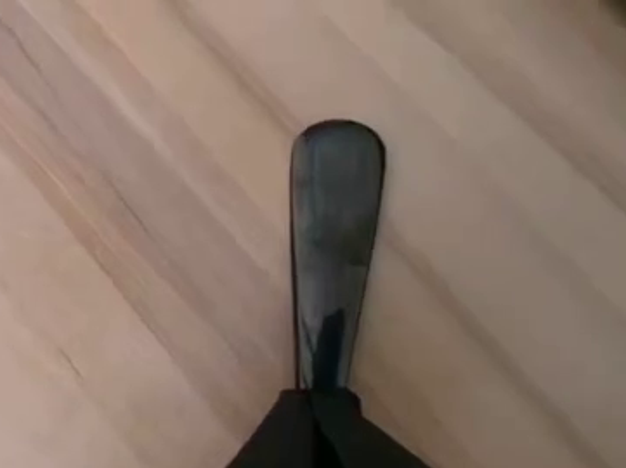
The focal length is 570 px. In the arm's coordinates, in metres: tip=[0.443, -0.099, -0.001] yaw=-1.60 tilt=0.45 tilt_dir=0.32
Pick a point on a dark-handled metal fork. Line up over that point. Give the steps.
Dark-handled metal fork: at (330, 234)
Going straight down, the gripper lands at: (317, 411)
Offset right in the picture ~ 0.003 m
Offset up in the picture ~ 0.033 m
Picture right, in the arm's axes = (cos(yaw), sin(yaw)) = (cos(-1.60), sin(-1.60)) = (-0.029, -1.000)
Picture up, in the arm's axes = (-sin(yaw), cos(yaw)) = (1.000, -0.029)
Move = offset right * picture right + offset up * picture up = 0.003 * (-0.029, -1.000) + 0.033 * (1.000, -0.029) = (0.033, -0.004) m
Goal = tip + move = (0.443, -0.099) + (0.033, -0.004) = (0.476, -0.103) m
Distance to move = sqrt(0.033**2 + (-0.004)**2) = 0.033 m
Lined up before moving (within 0.02 m)? 0.033 >= 0.02, so no
